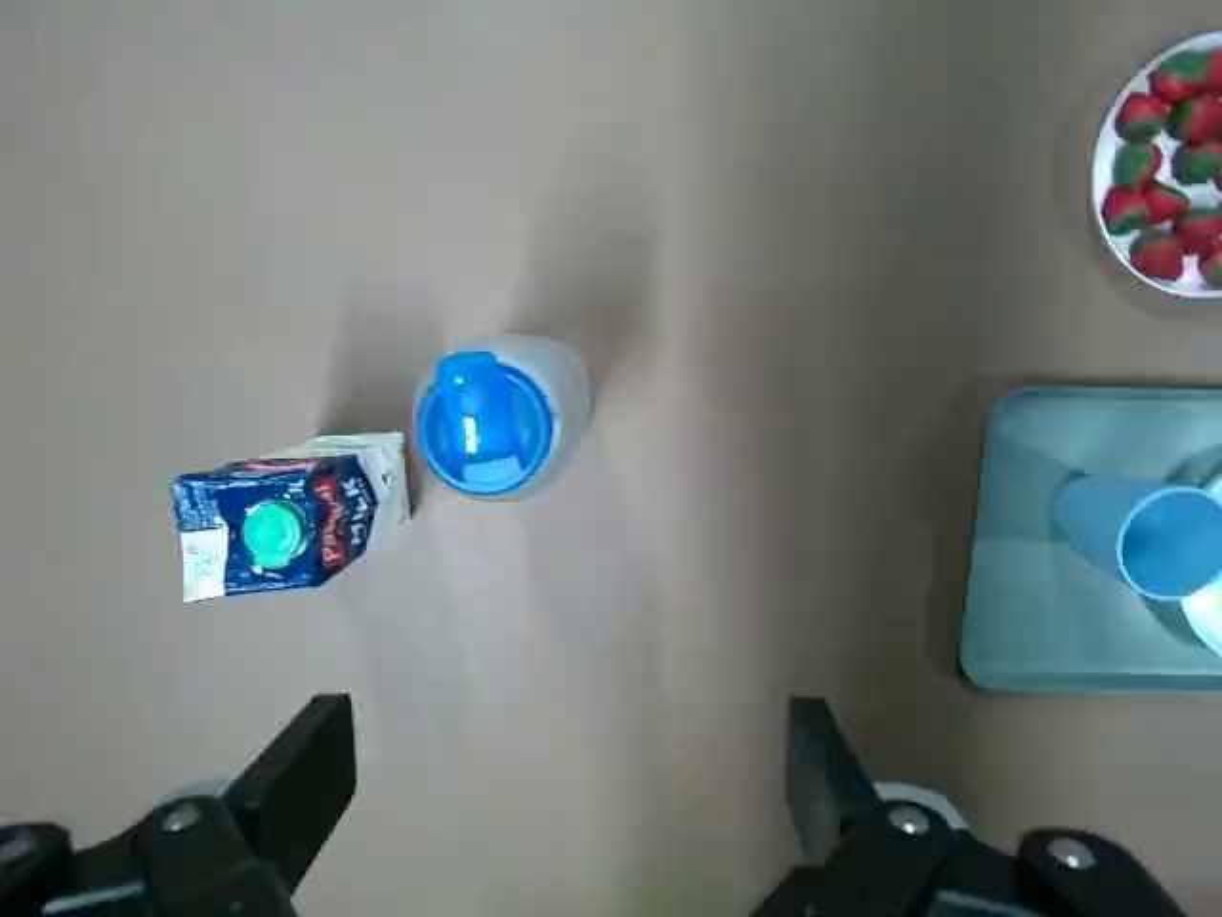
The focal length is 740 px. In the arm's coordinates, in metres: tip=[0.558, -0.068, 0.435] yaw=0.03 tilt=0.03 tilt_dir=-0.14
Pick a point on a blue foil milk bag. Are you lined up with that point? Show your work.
Blue foil milk bag: at (277, 520)
Going straight down, the gripper lands at: (594, 460)
Error right in the image ≈ -0.171 m
Error up in the image ≈ -0.009 m
Image right, in the arm's axes = (cos(yaw), sin(yaw)) = (cos(0.03), sin(0.03)) = (1.000, 0.030)
Image up, in the arm's axes = (-sin(yaw), cos(yaw)) = (-0.030, 1.000)
Move = error right × image right + error up × image up = -0.171 × (1.000, 0.030) + (-0.009) × (-0.030, 1.000) = (-0.171, -0.014) m
Target = tip + move = (0.558, -0.068) + (-0.171, -0.014) = (0.387, -0.082) m
Distance to move = √((-0.171)² + (-0.014)²) = 0.172 m
Lined up (within 0.02 m)? 0.172 ≥ 0.02, so no
